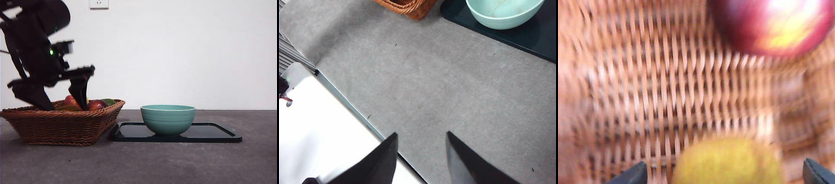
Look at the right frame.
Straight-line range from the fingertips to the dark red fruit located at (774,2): 0.078 m.
